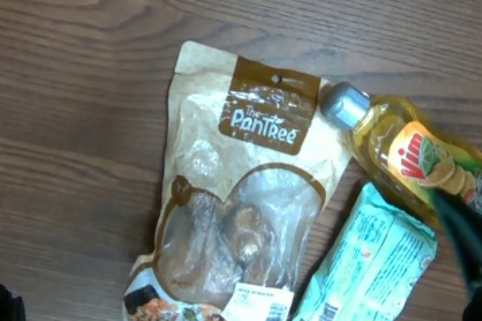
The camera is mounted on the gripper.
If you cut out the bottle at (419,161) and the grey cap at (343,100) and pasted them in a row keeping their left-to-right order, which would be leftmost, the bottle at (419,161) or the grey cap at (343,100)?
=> the grey cap
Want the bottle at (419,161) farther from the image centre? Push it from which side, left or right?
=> left
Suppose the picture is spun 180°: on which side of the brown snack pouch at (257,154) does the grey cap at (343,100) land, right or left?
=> left
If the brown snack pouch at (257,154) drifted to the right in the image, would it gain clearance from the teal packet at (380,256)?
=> no
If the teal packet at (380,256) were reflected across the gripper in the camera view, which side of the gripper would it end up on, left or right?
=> left
